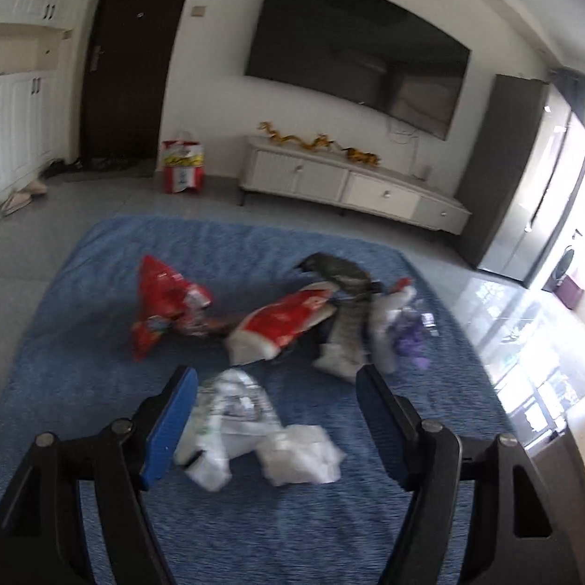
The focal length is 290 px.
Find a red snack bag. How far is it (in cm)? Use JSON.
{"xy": [269, 329], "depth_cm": 26.9}
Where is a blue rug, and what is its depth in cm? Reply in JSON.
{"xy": [77, 377], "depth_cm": 23.5}
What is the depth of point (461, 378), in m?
0.346
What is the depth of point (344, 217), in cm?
194.7
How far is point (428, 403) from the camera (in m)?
0.305
